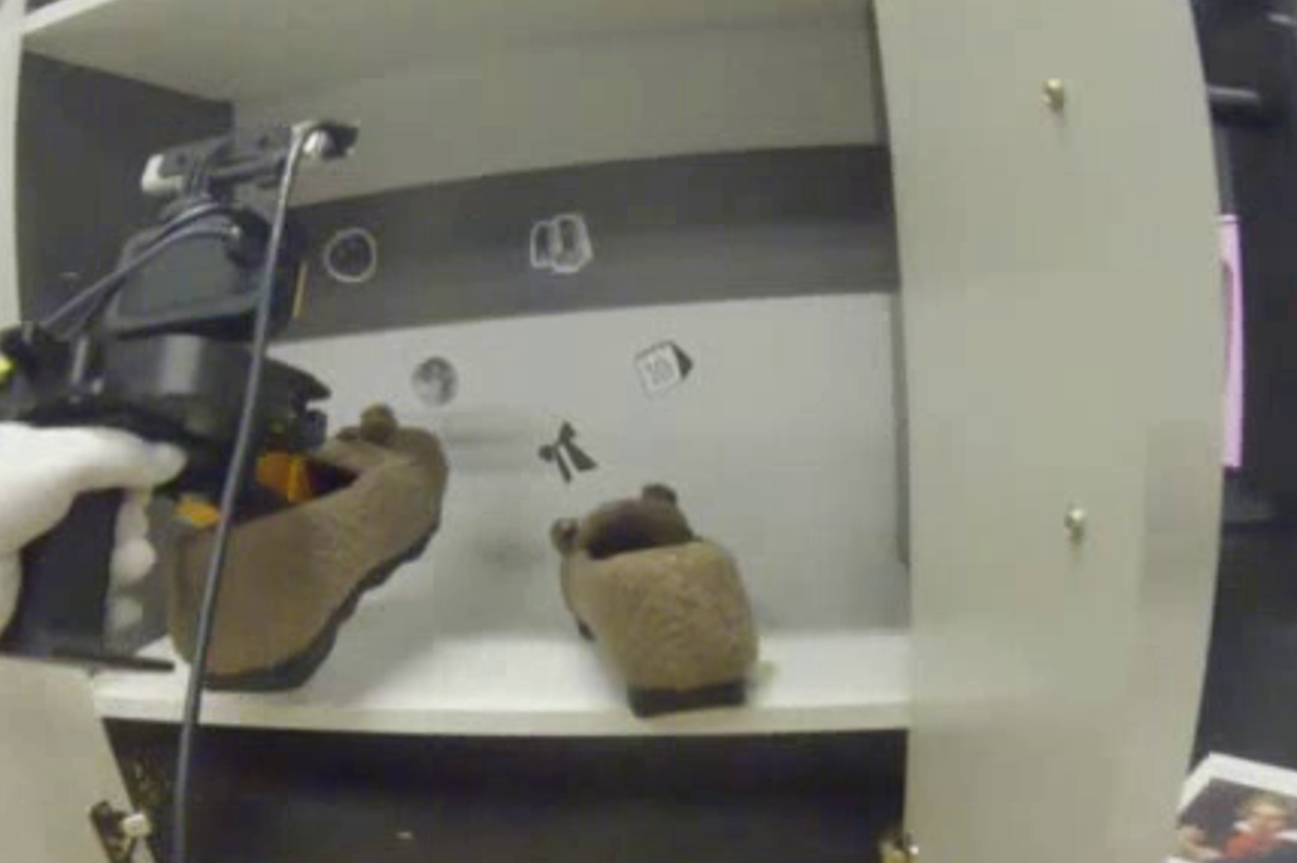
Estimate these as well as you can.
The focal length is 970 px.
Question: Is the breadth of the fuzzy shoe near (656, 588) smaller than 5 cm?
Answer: No.

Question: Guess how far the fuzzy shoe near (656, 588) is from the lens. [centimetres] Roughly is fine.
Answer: 42 cm.

